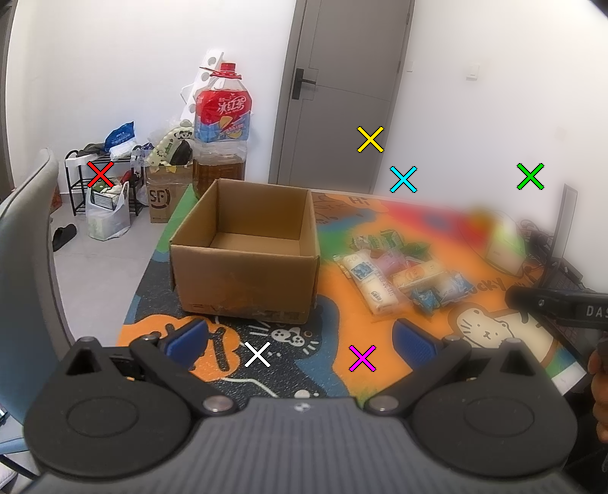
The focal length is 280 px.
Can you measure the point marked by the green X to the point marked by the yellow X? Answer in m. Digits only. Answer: 1.400
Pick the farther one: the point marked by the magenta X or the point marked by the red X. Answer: point marked by the red X
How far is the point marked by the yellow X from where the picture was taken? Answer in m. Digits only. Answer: 2.055
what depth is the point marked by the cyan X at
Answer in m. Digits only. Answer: 1.840
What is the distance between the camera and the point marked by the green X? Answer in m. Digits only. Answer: 0.845
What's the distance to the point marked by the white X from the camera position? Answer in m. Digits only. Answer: 0.294
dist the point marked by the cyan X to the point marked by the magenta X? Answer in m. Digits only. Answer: 1.781
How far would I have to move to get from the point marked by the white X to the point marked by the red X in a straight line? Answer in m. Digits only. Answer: 2.273
